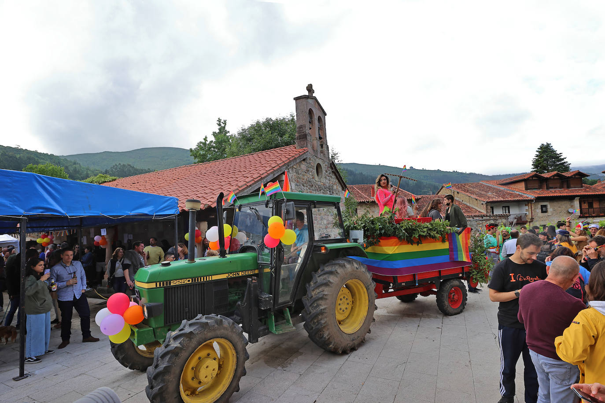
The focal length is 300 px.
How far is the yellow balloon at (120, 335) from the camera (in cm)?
331.2
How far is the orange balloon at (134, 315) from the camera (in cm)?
322.7
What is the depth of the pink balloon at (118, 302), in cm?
323.4
